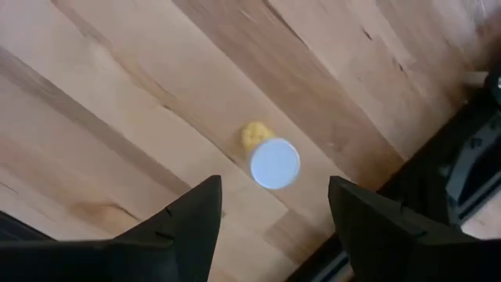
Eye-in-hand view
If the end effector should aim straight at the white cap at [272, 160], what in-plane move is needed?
left: 1 mm / up: 1 mm

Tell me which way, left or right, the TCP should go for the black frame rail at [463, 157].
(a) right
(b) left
(a)

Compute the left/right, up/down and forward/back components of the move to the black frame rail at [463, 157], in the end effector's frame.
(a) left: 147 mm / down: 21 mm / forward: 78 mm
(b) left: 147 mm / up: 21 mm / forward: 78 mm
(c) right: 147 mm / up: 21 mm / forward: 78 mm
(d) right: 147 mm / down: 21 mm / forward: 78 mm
(d)

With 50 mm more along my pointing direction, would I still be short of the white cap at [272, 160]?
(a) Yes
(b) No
(b)

